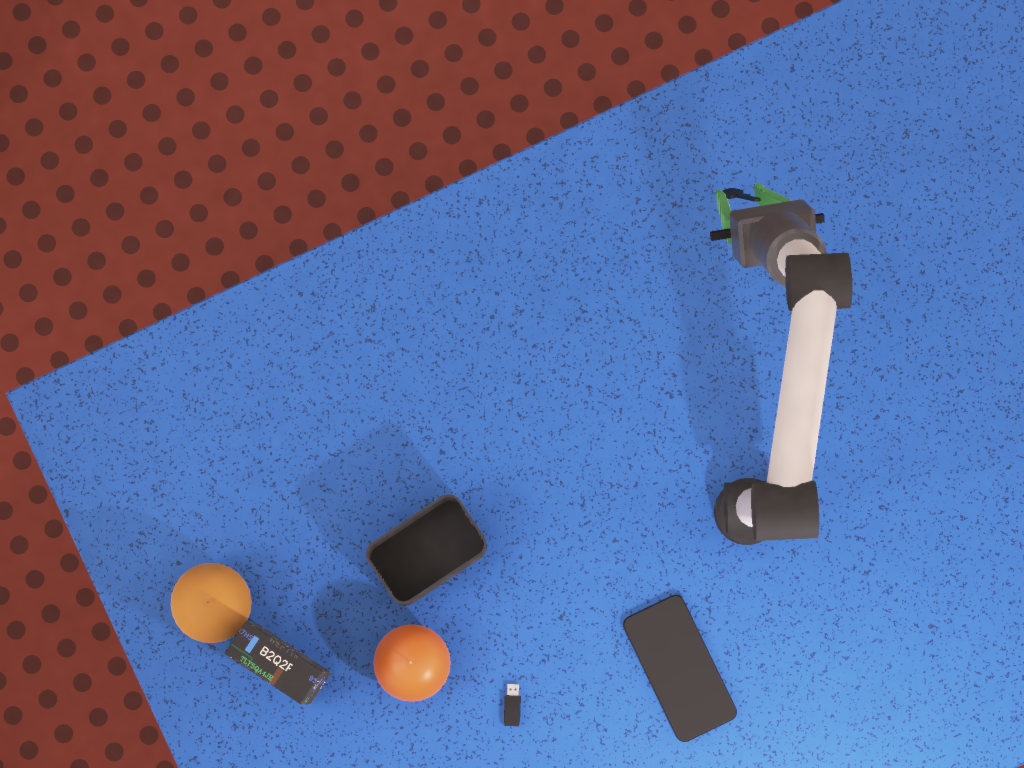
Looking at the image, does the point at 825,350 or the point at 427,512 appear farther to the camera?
the point at 427,512

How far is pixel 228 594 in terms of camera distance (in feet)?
10.002

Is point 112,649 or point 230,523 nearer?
point 230,523

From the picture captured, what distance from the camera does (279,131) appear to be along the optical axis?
4.123 m

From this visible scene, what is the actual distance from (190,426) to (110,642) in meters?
0.983

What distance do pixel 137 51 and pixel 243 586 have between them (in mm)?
1281

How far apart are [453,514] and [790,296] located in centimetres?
52.7

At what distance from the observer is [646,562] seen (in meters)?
3.124

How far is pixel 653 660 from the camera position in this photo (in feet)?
10.187

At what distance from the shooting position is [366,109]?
412.7 cm

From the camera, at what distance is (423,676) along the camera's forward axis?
304.2cm

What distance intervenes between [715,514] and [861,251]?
0.321 m

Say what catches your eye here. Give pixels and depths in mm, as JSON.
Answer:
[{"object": "phone", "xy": [680, 668], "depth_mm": 3104}, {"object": "USB stick", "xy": [512, 706], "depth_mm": 3100}]

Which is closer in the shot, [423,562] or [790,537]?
[790,537]

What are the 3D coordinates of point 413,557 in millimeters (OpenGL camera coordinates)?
(-103, -181, -3121)

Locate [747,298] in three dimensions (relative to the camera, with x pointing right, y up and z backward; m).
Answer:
(0.248, 0.090, -3.153)

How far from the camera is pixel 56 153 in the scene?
411.9 centimetres

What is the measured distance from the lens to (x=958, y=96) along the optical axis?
317.6 cm
